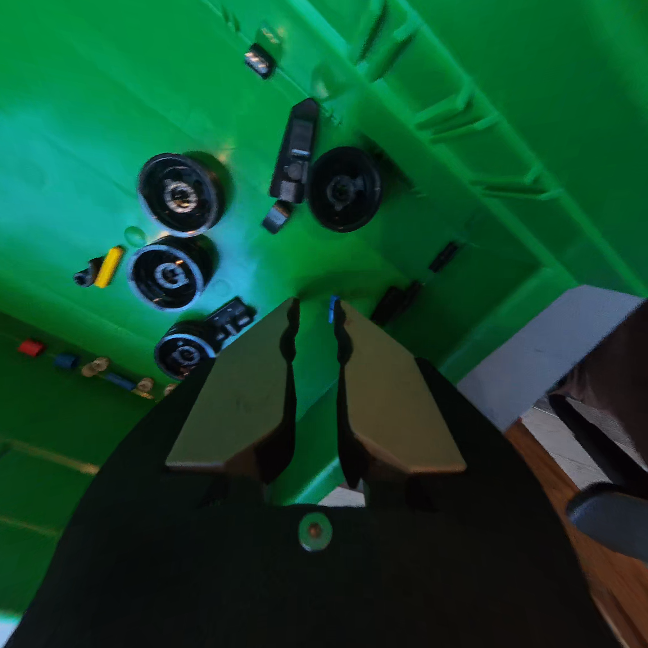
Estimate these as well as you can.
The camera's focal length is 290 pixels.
Figure out whether the point at 121,130 or the point at 265,447 is nearer the camera. The point at 265,447.
I want to know how far the point at 244,390 is from the camera. Give it in centimeters. 8.1 cm.
What is the distance between the point at 1,181 and the point at 287,281, measured point to point, in centimeters? 12.7 cm.
distance from the point at 79,307 to the point at 244,390, in centimeters? 12.8 cm.
How far from the point at 265,447 is the point at 121,130, in centimeters? 13.6 cm.
From where this photo was taken, how far away is the point at 287,281, in centimeters? 15.1 cm.
At what distance from the camera does the point at 79,307 appear, in centimeters? 14.8 cm.
How far off is the point at 520,159 from whoever took this picture, in centimeters? 6.6 cm.
